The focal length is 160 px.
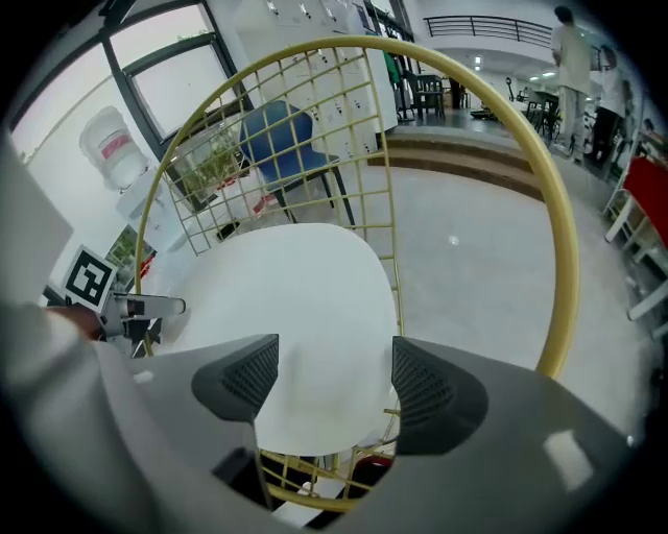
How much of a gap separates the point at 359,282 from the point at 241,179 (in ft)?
3.950

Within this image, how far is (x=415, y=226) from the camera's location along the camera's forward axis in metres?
0.809

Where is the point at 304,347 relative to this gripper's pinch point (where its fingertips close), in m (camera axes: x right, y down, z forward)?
(-0.025, 0.033, 0.038)

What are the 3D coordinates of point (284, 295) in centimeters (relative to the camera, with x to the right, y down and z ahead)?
(-6.3, 4.1, 18.5)

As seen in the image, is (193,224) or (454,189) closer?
(193,224)

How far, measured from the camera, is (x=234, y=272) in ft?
0.625

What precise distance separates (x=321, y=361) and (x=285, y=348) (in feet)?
0.160

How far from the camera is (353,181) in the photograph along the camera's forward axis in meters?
1.333

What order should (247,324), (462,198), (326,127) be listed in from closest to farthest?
(247,324) < (462,198) < (326,127)

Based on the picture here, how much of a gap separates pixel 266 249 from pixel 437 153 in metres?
1.726

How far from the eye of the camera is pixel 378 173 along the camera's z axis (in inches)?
52.08

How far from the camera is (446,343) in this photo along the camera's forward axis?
0.446 meters

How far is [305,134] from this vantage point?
781 millimetres

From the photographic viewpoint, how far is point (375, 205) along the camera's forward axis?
102.4 centimetres

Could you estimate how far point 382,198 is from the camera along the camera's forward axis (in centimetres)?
105.6

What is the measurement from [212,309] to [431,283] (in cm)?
71.0

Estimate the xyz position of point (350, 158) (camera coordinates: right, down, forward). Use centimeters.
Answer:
(13.3, -96.5, 130.3)

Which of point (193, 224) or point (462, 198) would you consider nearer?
point (193, 224)

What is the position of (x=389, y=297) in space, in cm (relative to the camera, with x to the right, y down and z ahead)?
(5.0, 3.3, 13.9)

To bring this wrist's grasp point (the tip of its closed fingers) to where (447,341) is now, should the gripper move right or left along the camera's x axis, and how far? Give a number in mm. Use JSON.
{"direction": "right", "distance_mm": 397}

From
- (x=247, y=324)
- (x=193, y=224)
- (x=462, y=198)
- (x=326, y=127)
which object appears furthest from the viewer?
(x=326, y=127)

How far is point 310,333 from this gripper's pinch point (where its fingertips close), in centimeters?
5.2

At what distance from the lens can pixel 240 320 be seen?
179 millimetres

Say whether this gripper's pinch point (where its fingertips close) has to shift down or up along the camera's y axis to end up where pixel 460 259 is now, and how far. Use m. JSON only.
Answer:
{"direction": "up", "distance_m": 0.065}

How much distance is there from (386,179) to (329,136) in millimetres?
592

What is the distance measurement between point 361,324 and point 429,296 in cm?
56.4
